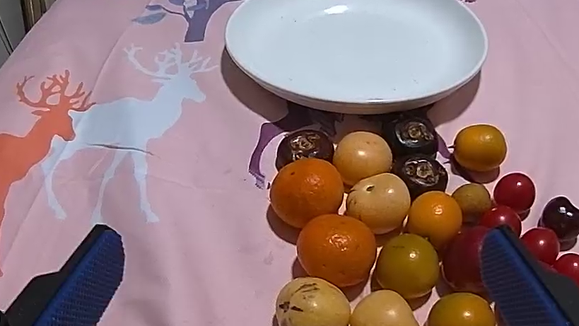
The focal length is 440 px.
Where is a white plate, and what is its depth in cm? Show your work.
Position in the image: (367, 43)
Edge pixels: (226, 43), (487, 43)
Size in the image = 487 - 226 = 261 px
Real size: about 25.4 cm
Distance = focal length * real size / size in the image = 440 * 25.4 / 261 = 42.8 cm
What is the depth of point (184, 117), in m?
0.372
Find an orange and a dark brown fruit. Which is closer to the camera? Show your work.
Orange: pixel (336, 247), depth: about 23.0 cm
Dark brown fruit: pixel (308, 142), depth: about 31.7 cm
Comparison: 23.0 < 31.7
Answer: orange
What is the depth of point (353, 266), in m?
0.228
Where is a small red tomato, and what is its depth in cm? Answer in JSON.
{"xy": [572, 263], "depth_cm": 21.4}
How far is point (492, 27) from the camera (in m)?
0.480
